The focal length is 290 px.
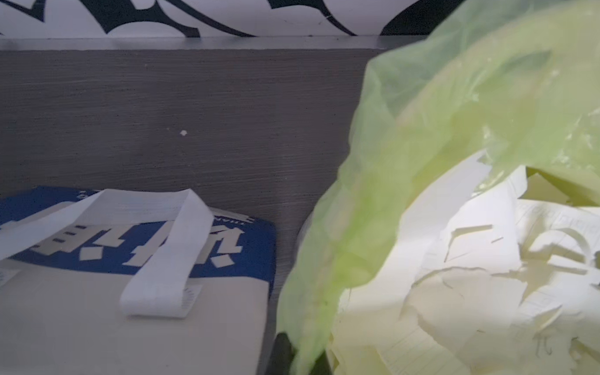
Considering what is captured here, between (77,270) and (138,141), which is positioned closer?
(77,270)

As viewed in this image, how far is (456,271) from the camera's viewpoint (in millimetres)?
186

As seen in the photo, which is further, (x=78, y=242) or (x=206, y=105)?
(x=206, y=105)

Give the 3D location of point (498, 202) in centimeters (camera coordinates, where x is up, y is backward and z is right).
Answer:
(-0.9, -17.6, 12.2)

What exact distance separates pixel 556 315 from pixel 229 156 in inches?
13.52

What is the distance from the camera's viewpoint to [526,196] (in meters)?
0.19

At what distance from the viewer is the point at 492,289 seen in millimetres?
184

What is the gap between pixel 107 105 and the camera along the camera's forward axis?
0.38 metres

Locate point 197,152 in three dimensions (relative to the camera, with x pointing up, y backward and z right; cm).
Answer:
(4.2, -38.0, -13.1)

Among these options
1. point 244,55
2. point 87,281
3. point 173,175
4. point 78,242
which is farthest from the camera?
point 244,55

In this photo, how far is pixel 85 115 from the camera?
37.6 cm

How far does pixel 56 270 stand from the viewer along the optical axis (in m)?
0.15

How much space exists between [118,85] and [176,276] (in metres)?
0.34

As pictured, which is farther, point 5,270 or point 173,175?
point 173,175

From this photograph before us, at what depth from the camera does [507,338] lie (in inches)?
7.12

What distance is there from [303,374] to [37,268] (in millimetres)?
156

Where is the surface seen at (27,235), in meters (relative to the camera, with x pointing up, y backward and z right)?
(-0.025, -0.171, -0.154)

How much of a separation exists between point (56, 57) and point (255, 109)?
0.26 m

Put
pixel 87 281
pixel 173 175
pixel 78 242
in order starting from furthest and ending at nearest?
pixel 173 175, pixel 78 242, pixel 87 281

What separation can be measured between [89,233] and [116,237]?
0.02 m

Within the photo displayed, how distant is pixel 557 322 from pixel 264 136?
329 millimetres

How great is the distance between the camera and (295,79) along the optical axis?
0.41 m

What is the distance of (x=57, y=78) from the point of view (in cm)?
38.0
